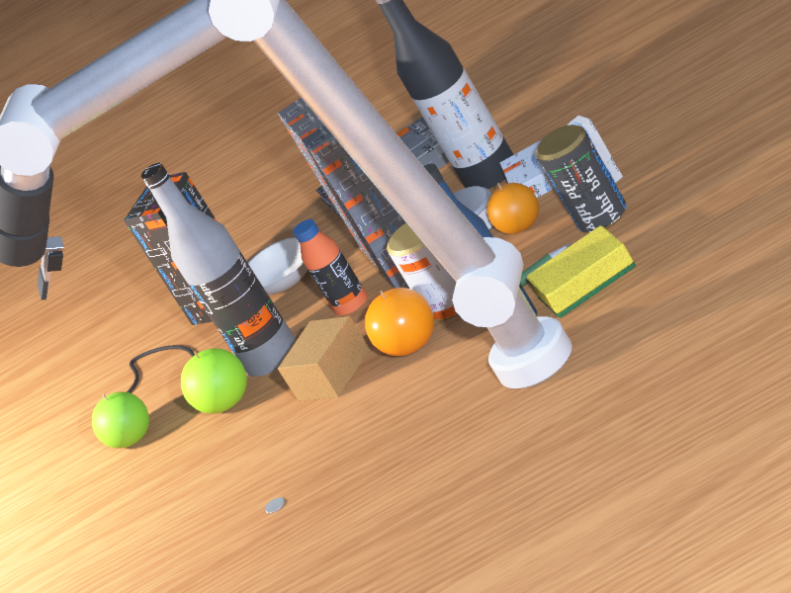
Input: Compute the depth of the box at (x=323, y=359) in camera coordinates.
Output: around 4.12 metres
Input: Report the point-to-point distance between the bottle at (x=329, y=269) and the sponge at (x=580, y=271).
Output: around 0.38 metres
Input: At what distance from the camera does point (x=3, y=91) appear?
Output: around 5.43 metres
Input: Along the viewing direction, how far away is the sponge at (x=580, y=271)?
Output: around 4.02 metres
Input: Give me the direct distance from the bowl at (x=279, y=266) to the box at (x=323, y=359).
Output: around 0.37 metres
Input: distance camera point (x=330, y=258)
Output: around 4.25 metres
